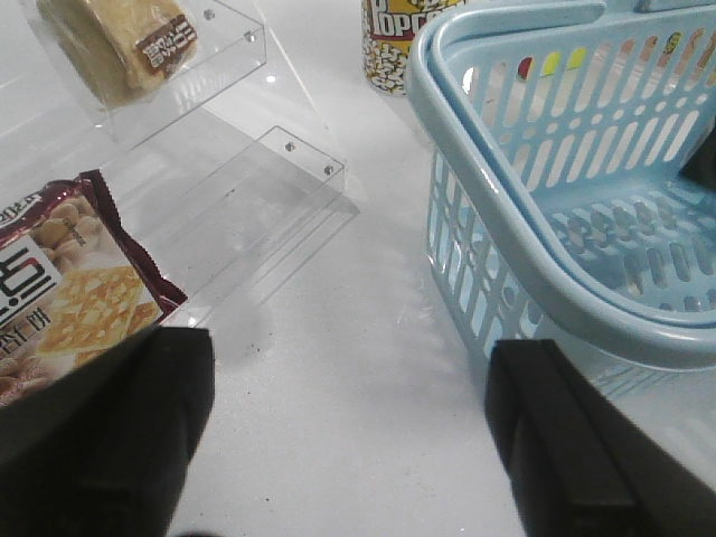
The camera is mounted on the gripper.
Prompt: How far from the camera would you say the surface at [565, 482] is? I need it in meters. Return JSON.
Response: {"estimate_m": 0.072}

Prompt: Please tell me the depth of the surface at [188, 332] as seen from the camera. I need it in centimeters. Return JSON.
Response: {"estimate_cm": 10.8}

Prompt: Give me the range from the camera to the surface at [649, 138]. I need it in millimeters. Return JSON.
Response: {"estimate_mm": 447}

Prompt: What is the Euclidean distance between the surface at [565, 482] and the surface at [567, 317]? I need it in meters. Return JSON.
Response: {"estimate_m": 0.145}

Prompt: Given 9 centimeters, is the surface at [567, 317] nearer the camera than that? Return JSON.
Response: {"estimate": false}

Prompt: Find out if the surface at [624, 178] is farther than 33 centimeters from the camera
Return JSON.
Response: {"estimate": true}

